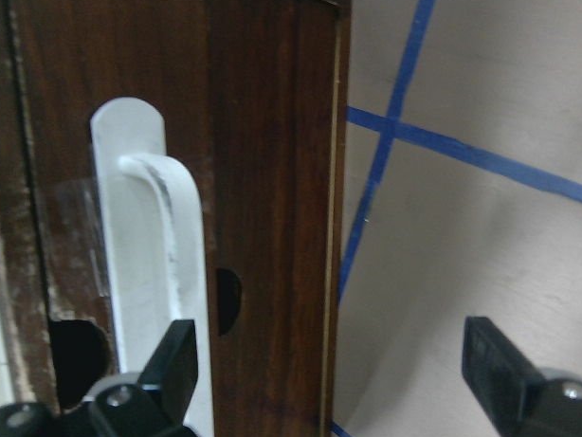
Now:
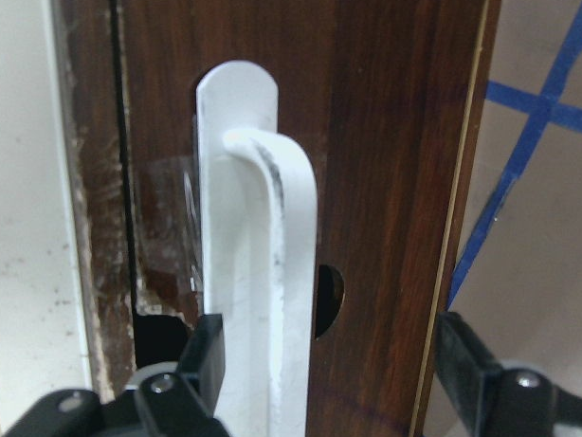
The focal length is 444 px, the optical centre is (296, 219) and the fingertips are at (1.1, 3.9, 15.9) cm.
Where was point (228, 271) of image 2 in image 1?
[133, 276]
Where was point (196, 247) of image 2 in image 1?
[102, 257]
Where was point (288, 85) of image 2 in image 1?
[173, 116]
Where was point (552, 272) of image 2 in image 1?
[412, 259]
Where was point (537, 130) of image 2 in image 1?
[387, 145]
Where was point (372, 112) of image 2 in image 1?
[250, 135]
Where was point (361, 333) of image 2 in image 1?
[263, 328]
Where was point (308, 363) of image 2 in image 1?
[209, 356]
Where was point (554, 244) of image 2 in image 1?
[411, 236]
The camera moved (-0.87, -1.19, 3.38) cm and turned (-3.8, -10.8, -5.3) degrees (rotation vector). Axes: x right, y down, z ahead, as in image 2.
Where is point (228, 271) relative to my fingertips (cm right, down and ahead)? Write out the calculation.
In image 1: (133, 276)
Lens distortion: small
Corrected for the turn = (133, 276) rotated by (3.8, 10.8, 5.3) degrees = (220, 233)
Disparity in y = 233 - 271 = -38 px
Pixels from centre = 233 - 219 = 14 px
Depth = (focal length * move down - pixels from centre * move ahead) / disparity = (444 * (-1.19) - 14 * 3.38) / (-38) = (-528.36 - 47.32) / (-38) = -575.68 / (-38) = 15.1 cm
Right of the camera = (x - centre x) * depth / focal length = (228 - 296) * 15.1 / 444 = -2.3 cm
Down from the camera = (y - centre y) * depth / focal length = (271 - 219) * 15.1 / 444 = 1.8 cm
From the fingertips = (right, down, depth) - fingertips = (-2.3, 1.8, 15.1) - (1.1, 3.9, 15.9) = (-3.4, -2.1, -0.8) cm
If I closed now, would that point be between the fingertips? no
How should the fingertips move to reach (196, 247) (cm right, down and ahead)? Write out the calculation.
In image 1: (102, 257)
Lens distortion: small
Corrected for the turn = (102, 257) rotated by (3.8, 10.8, 5.3) degrees = (194, 213)
Disparity in y = 213 - 247 = -34 px
Pixels from centre = 213 - 219 = -6 px
Depth = (focal length * move down - pixels from centre * move ahead) / disparity = (444 * (-1.19) - (-6) * 3.38) / (-34) = (-528.36 - (-20.28)) / (-34) = -508.08 / (-34) = 14.9 cm
Right of the camera = (x - centre x) * depth / focal length = (196 - 296) * 14.9 / 444 = -3.4 cm
Down from the camera = (y - centre y) * depth / focal length = (247 - 219) * 14.9 / 444 = 0.9 cm
From the fingertips = (right, down, depth) - fingertips = (-3.4, 0.9, 14.9) - (1.1, 3.9, 15.9) = (-4.5, -3.0, -1.0) cm
If I closed now, would that point be between the fingertips? no
